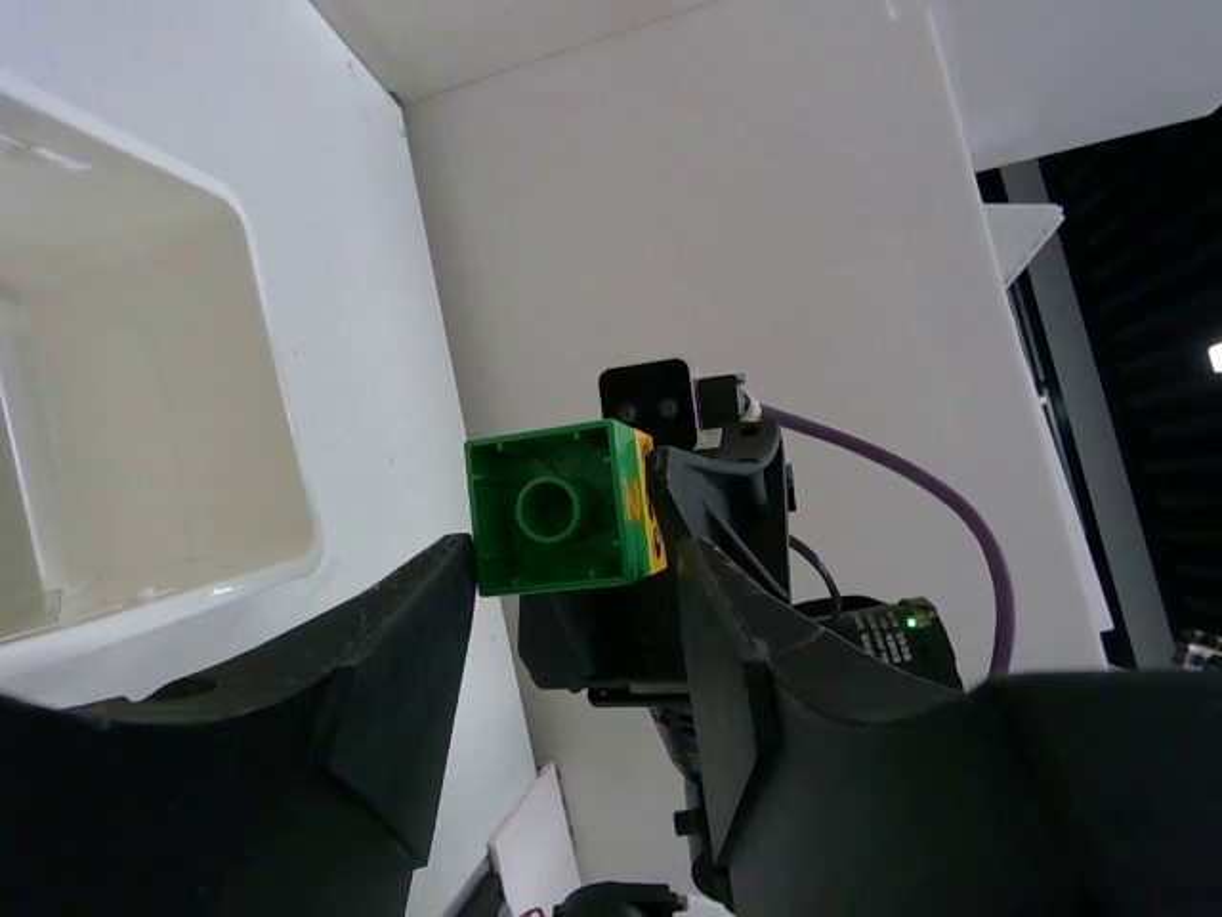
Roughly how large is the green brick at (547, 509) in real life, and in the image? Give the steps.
Real size ≈ 3.7 cm
Edge pixels: (471, 517), (646, 499)
Size in pixels = √((646 - 471)² + (517 - 499)²) = 176 px
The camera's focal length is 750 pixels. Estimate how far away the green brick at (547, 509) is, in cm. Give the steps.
Depth = focal length × real size / size in pixels = 750 × 3.7 / 176 = 15.8 cm
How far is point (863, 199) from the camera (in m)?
0.727
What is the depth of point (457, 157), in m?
0.800
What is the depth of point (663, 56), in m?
0.767
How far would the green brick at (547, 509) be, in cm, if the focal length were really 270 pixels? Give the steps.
Depth = focal length × real size / size in pixels = 270 × 3.7 / 176 = 5.7 cm
